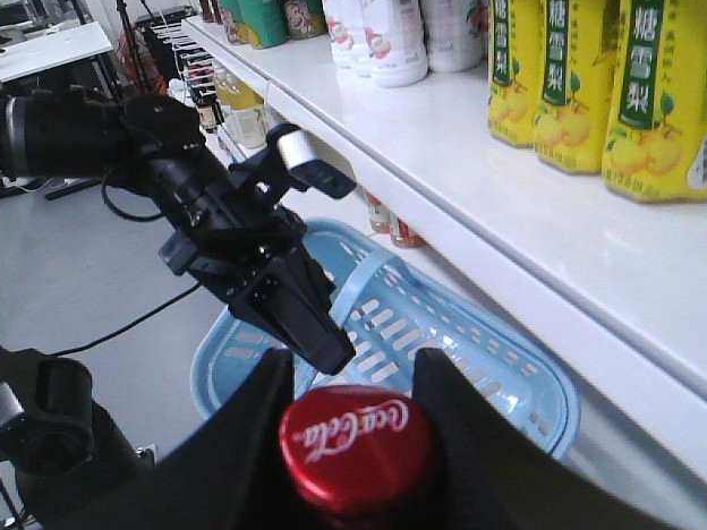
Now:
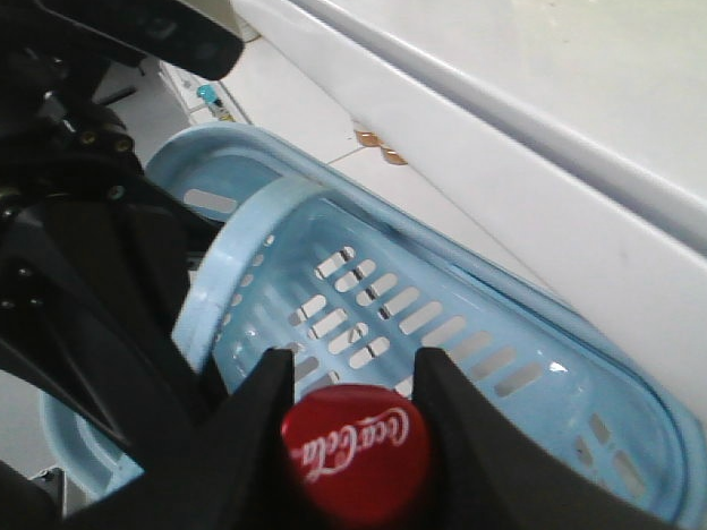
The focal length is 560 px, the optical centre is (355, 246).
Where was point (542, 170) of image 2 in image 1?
[494, 253]
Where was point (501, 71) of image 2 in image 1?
[478, 204]
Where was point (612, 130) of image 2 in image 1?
[525, 238]
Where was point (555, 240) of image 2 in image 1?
[497, 282]
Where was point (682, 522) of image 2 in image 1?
[567, 448]
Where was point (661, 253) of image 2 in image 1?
[536, 287]
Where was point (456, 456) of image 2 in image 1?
on the gripper
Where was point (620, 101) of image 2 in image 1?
[531, 224]
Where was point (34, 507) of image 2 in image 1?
[133, 475]
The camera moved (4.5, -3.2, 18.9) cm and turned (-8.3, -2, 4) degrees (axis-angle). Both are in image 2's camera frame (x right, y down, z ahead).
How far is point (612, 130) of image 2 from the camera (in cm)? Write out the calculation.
Same point in image 1: (525, 238)
Lens distortion: small
With the camera's turn undone = (525, 238) rotated by (8.3, 2, -4) degrees = (545, 143)
Shift in x = 545 - 612 = -67 px
Pixels from centre = 545 - 355 = 190 px
Depth = (focal length * move right - pixels from centre * move ahead) / shift = (560 * 4.5 - 190 * 18.9) / (-67) = (2520 - 3591) / (-67) = -1071 / (-67) = 16.0 cm
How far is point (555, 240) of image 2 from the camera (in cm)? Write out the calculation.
Same point in image 1: (497, 282)
Lens distortion: small
With the camera's turn undone = (497, 282) rotated by (8.3, 2, -4) degrees = (518, 190)
Shift in y = 190 - 240 = -50 px
Pixels from centre = 190 - 246 = -56 px
Depth = (focal length * move down - pixels from centre * move ahead) / shift = (560 * (-3.2) - (-56) * 18.9) / (-50) = (-1792 - (-1058.4)) / (-50) = -733.6 / (-50) = 14.7 cm
